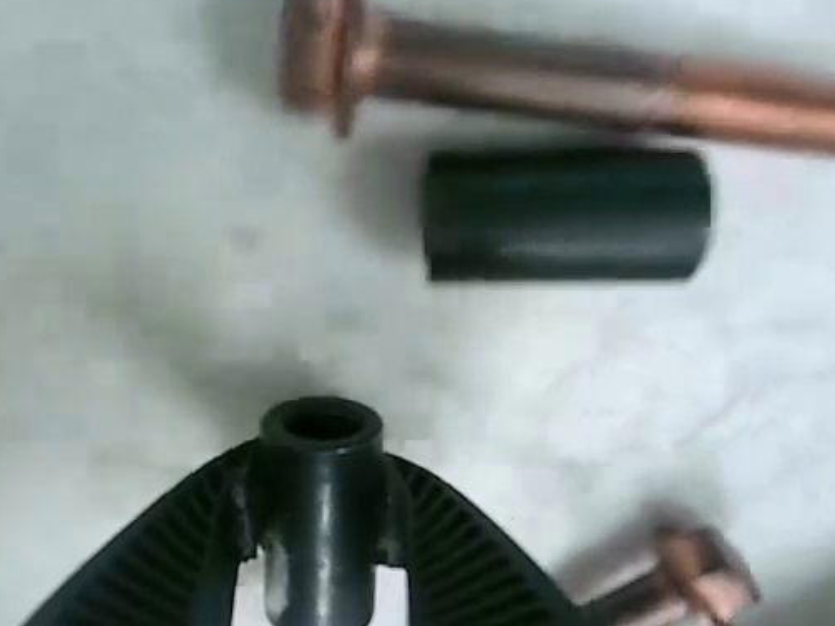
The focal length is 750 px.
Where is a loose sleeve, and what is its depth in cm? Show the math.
Position in the image: (566, 211)
Edges: (420, 214), (712, 214)
Apparent span = 712 − 420 = 292 px
True span ≈ 3.6 cm
Distance from the camera = focal length × true span / apparent span = 750 × 3.6 / 292 = 9.2 cm
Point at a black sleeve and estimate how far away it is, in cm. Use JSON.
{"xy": [322, 543], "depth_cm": 11.1}
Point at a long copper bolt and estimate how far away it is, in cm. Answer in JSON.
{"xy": [558, 78], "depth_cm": 9.2}
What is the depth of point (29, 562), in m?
0.13
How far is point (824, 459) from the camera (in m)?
0.12
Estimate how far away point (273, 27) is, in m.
0.09
